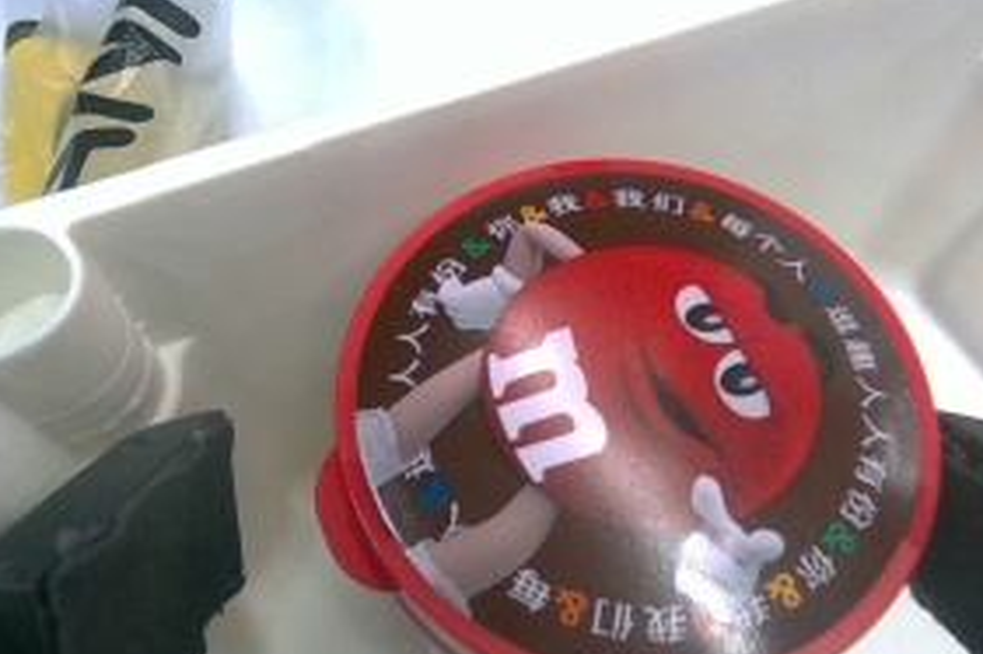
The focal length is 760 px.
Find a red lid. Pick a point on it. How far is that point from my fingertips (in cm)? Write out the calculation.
Where the fingertips would meet: at (562, 445), depth ≈ 11.2 cm
Red lid: at (631, 480), depth ≈ 7.4 cm
Forward = object depth − fingertip depth = 7.4 − 11.2 = -3.8 cm
Right of the fingertips ≈ 0.4 cm
Down from the fingertips ≈ 0.1 cm
Distance = √(forward² + right² + down²) = √((-3.8)² + 0.4² + 0.1²) = 3.8 cm
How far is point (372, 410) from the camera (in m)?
0.079
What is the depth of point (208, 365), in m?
0.107
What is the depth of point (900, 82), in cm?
13.0
